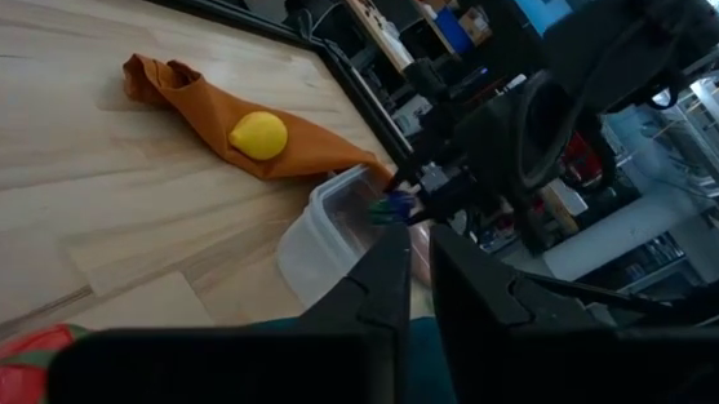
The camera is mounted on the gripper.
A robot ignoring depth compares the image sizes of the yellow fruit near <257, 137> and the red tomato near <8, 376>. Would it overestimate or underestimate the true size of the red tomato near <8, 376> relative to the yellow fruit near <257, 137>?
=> Overestimate
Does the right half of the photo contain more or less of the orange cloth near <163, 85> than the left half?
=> Less
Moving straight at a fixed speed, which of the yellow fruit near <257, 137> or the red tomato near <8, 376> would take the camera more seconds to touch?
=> The yellow fruit
